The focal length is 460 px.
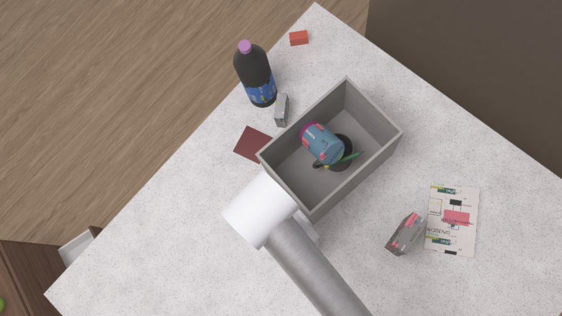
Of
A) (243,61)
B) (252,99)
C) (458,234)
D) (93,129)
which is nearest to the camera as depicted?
(243,61)

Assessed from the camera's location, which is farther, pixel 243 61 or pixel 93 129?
pixel 93 129

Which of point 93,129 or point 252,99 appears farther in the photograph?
point 93,129

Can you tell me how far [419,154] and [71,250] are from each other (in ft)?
5.025

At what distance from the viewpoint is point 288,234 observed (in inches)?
29.76

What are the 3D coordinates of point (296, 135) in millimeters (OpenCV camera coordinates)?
(40, -60, 1224)

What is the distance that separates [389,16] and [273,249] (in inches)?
55.65

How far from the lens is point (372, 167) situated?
1220mm

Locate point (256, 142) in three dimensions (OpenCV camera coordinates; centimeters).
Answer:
(-7.1, -4.5, 135.9)

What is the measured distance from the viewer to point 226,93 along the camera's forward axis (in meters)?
2.253

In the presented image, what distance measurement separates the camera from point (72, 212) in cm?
219.1

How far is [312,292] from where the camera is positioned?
2.551ft

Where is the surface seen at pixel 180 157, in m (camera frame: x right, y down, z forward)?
(-0.297, -0.003, 1.381)

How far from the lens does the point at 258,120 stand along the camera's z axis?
54.43 inches

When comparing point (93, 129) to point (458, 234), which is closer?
point (458, 234)

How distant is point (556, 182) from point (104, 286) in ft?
4.185

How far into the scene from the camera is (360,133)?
1.336 metres

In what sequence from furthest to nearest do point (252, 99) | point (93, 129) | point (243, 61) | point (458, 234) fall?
point (93, 129), point (252, 99), point (458, 234), point (243, 61)

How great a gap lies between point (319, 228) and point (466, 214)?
0.395m

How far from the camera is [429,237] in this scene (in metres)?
1.236

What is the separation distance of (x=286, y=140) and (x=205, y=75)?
3.961ft

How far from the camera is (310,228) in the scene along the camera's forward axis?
1060 mm

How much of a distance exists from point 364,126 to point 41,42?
1937 mm
